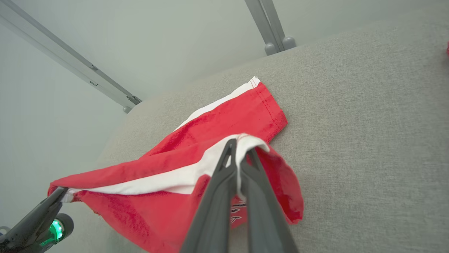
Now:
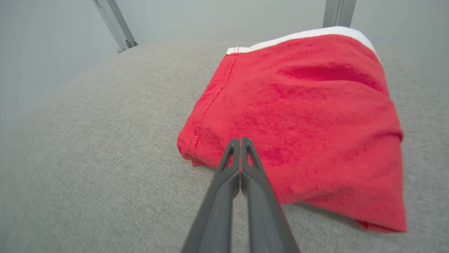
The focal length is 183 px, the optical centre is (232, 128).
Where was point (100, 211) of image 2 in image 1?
[122, 238]
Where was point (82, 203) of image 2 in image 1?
[113, 237]
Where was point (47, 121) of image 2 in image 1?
hidden
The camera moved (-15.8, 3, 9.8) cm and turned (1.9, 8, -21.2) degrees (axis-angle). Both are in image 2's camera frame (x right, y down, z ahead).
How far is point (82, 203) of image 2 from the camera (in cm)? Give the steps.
In image 1: (113, 237)
Lens distortion: too large to triangulate
Depth by eye ≈ 17.1 cm
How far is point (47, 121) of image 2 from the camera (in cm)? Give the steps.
In image 1: hidden, so can't triangulate
Depth by eye ≈ 28.9 cm
